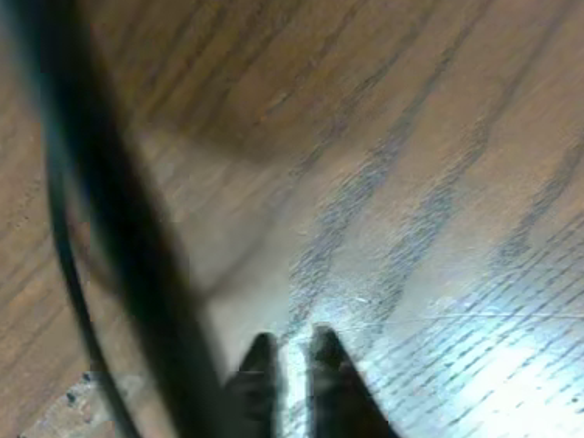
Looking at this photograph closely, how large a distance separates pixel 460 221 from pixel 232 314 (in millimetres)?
71

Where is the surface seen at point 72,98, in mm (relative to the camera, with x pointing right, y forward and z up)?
(-59, 134, 33)

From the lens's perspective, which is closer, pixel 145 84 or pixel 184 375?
pixel 145 84

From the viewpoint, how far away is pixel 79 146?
138mm

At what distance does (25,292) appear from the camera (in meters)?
0.151

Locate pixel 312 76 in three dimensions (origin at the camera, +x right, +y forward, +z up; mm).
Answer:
(5, 130, 37)

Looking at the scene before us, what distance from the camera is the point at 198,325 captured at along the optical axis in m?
0.152

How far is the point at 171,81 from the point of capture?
13.1 centimetres

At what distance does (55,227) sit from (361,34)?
0.331ft

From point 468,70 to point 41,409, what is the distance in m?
0.165

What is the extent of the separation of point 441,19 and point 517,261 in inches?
2.72

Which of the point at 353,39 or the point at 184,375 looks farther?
the point at 184,375

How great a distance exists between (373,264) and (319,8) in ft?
0.231

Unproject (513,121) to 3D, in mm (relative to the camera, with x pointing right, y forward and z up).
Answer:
(58, 131, 25)

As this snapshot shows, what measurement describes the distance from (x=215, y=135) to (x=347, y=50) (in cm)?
4.1

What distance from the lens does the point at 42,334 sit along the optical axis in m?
0.155

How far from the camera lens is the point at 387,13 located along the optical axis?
124 millimetres

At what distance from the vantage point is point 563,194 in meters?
0.136

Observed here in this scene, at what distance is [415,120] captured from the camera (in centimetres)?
13.2

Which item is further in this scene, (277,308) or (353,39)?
(277,308)

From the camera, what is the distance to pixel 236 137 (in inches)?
5.32
